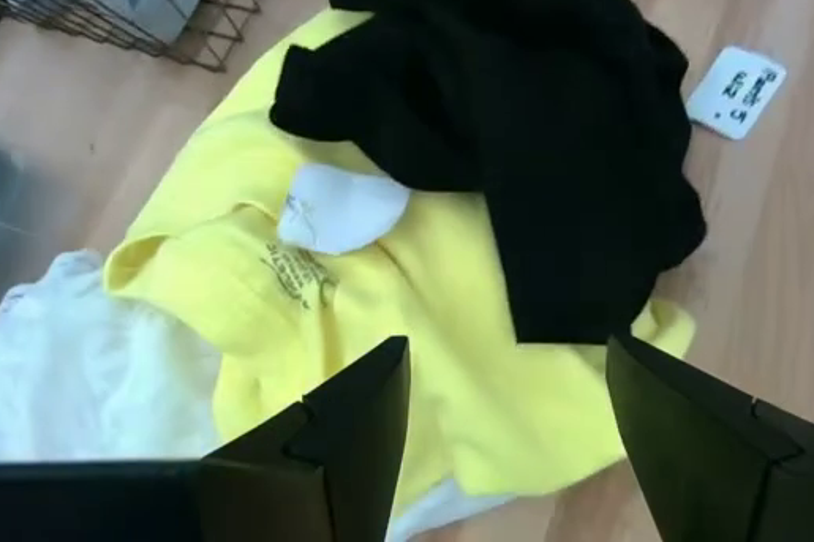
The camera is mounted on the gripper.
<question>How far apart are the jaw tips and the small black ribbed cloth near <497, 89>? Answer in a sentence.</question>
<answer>The Euclidean distance from the gripper fingertips to the small black ribbed cloth is 0.103 m.</answer>
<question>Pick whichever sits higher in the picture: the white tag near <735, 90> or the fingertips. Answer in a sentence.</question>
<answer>The white tag near <735, 90> is higher in the picture.</answer>
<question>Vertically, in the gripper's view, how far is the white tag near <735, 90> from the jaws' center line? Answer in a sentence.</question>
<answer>In the wrist camera image, the vertical offset of the white tag near <735, 90> from the gripper's pointing line is 0.049 m up.</answer>
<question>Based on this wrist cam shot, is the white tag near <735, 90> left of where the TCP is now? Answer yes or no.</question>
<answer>no</answer>
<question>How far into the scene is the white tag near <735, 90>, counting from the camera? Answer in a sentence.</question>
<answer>Along the camera's viewing axis, the white tag near <735, 90> is 0.267 m out.</answer>
